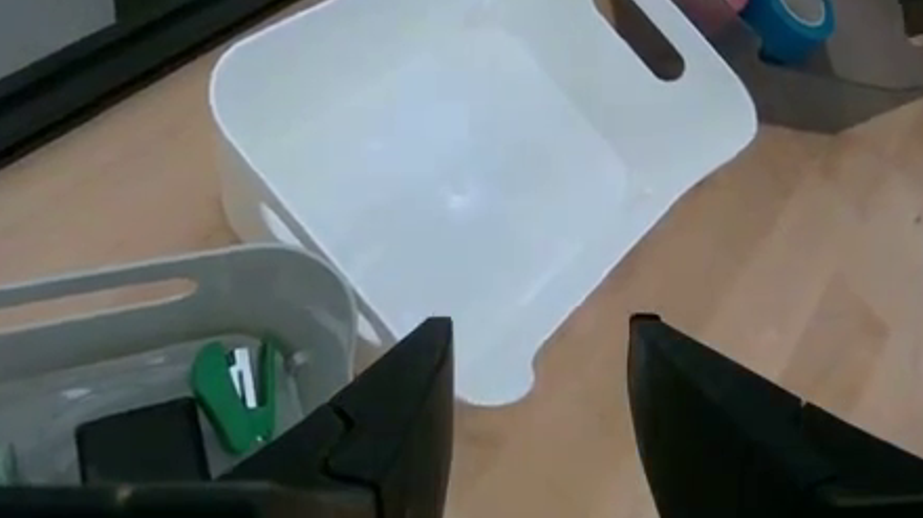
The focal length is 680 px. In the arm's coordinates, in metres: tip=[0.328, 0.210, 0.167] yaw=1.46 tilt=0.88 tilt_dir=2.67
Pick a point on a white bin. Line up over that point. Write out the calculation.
White bin: pixel (464, 147)
Where the gripper would land: (322, 459)
Gap right in the picture ≈ 0.052 m
Gap up in the picture ≈ 0.142 m
Picture right, in the arm's axes = (cos(yaw), sin(yaw)) = (cos(1.46), sin(1.46)) = (0.111, 0.994)
Picture up, in the arm's axes = (-sin(yaw), cos(yaw)) = (-0.994, 0.111)
Move = gap right · picture right + gap up · picture up = 0.052 · (0.111, 0.994) + 0.142 · (-0.994, 0.111) = (-0.135, 0.067) m
Goal = tip + move = (0.328, 0.210) + (-0.135, 0.067) = (0.193, 0.277) m
Length of the move = √((-0.135)² + 0.067²) = 0.151 m
Lined up already (within 0.02 m)? 0.151 ≥ 0.02, so no
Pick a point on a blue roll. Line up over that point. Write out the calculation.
Blue roll: pixel (791, 15)
Where the gripper would land: (322, 459)
Gap right in the picture ≈ 0.259 m
Gap up in the picture ≈ 0.271 m
Picture right, in the arm's axes = (cos(yaw), sin(yaw)) = (cos(1.46), sin(1.46)) = (0.111, 0.994)
Picture up, in the arm's axes = (-sin(yaw), cos(yaw)) = (-0.994, 0.111)
Move = gap right · picture right + gap up · picture up = 0.259 · (0.111, 0.994) + 0.271 · (-0.994, 0.111) = (-0.241, 0.288) m
Goal = tip + move = (0.328, 0.210) + (-0.241, 0.288) = (0.087, 0.498) m
Length of the move = √((-0.241)² + 0.288²) = 0.376 m
Lined up already (within 0.02 m)? 0.376 ≥ 0.02, so no
